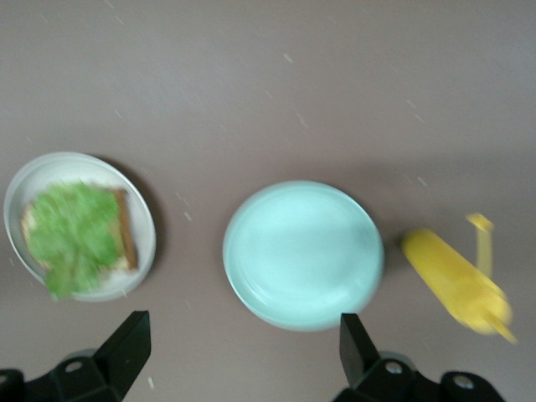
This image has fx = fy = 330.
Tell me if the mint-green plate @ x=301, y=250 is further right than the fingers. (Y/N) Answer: Y
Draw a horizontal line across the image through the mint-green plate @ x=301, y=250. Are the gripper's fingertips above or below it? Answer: below
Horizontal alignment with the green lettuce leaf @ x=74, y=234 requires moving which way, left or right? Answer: left
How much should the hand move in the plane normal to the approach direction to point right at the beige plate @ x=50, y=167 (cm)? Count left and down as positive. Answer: 26.9, -7.5
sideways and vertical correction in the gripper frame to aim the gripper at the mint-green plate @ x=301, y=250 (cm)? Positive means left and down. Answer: -5.5, 3.5
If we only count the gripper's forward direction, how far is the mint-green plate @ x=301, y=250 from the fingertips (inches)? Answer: 10.4
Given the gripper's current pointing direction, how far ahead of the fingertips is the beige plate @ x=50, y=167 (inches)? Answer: 10.3
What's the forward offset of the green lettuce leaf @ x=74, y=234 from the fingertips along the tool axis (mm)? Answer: 257
